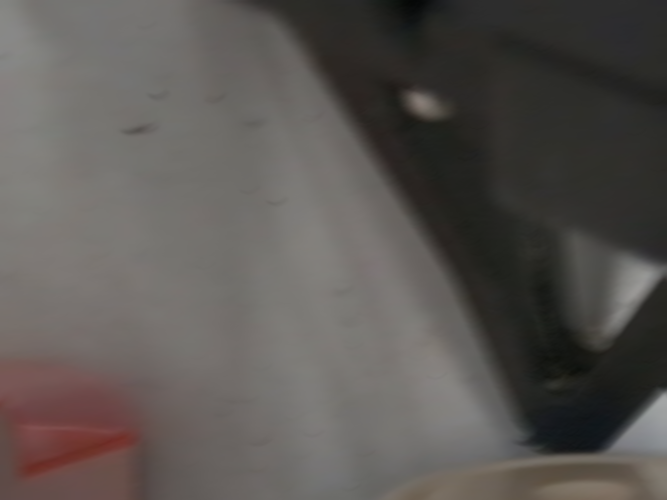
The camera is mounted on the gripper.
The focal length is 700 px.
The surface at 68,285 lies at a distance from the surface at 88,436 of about 0.029 m.
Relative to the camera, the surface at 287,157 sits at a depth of 0.141 m.
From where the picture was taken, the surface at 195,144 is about 0.146 m away.
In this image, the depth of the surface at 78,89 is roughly 0.153 m.
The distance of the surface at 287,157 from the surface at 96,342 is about 0.049 m.
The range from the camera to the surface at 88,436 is 0.137 m.
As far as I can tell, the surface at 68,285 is 0.152 m from the camera.
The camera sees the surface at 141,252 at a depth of 0.148 m.
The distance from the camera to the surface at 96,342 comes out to 0.150 m.
